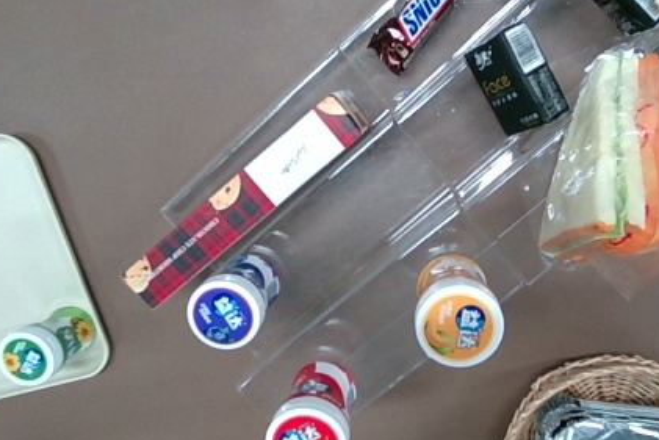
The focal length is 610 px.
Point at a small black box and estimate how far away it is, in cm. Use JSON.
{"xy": [509, 66], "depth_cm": 42.1}
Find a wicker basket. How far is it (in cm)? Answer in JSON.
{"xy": [600, 379], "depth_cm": 56.9}
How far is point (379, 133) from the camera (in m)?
0.572
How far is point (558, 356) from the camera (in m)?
0.619
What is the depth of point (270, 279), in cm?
50.0
